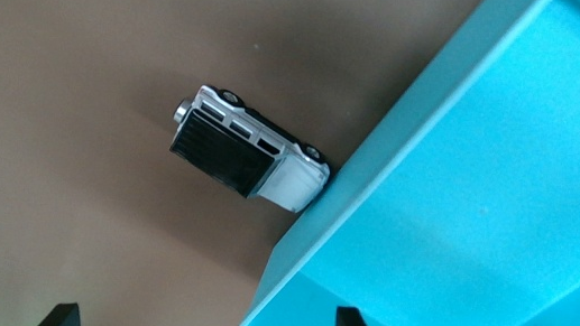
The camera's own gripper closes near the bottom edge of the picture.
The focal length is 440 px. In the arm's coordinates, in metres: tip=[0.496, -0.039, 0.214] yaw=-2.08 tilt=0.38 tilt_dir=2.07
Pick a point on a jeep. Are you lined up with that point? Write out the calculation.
Jeep: at (250, 149)
Going straight down, the gripper lands at: (275, 136)
Error right in the picture ≈ -0.016 m
Error up in the picture ≈ -0.003 m
Picture right, in the arm's axes = (cos(yaw), sin(yaw)) = (cos(-2.08), sin(-2.08)) = (-0.487, -0.873)
Picture up, in the arm's axes = (-sin(yaw), cos(yaw)) = (0.873, -0.487)
Move = error right × picture right + error up × picture up = -0.016 × (-0.487, -0.873) + (-0.003) × (0.873, -0.487) = (0.005, 0.015) m
New position = tip + move = (0.496, -0.039) + (0.005, 0.015) = (0.501, -0.024) m
Length of the move = √(0.005² + 0.015²) = 0.016 m
Lined up (within 0.02 m)? 0.016 < 0.02, so yes
